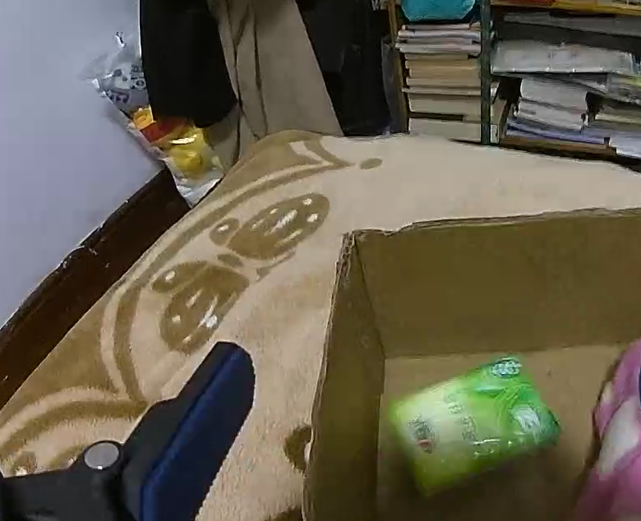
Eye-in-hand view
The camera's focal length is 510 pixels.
Prompt: ok so the napped beige blanket seen at (168, 328) and the glossy green plastic-wrapped tissue pack seen at (476, 422), which one is further away from the camera in this shot
Response: the napped beige blanket

Prompt: what is distance of the open box seen at (620, 278) to the camera
Response: about 22.7 centimeters

Prompt: How much distance lies between the napped beige blanket seen at (168, 328) and the glossy green plastic-wrapped tissue pack seen at (476, 422), point to point?
Response: about 25.7 centimeters

Prompt: What's the distance from my viewpoint to point (114, 109)?
Response: about 111.6 centimeters

Prompt: Let me know the depth of point (265, 19).
Response: about 96.9 centimeters

Prompt: Next, the distance between the open box seen at (620, 278) and point (265, 19).
Response: about 94.0 centimeters

